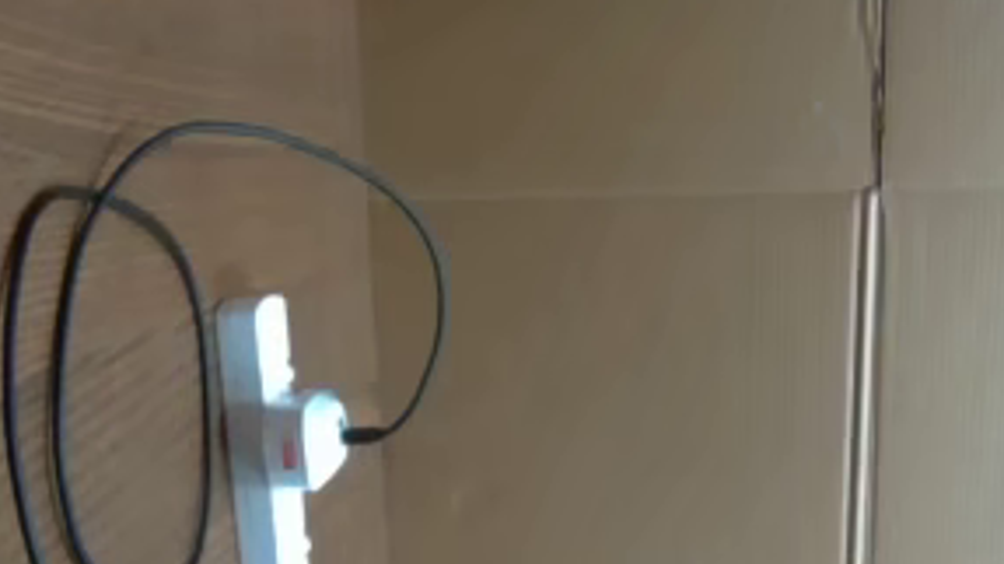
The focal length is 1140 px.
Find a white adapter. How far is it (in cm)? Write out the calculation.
Pixel: (285, 425)
Edges: (234, 475), (342, 464)
Size in pixels = √((342 - 234)² + (475 - 464)²) = 109 px
Physical size ≈ 6.0 cm
Distance from the camera = focal length × physical size / size in pixels = 1140 × 6.0 / 109 = 62.8 cm
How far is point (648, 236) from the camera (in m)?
0.98
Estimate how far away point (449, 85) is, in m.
0.96
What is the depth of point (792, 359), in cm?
99.7
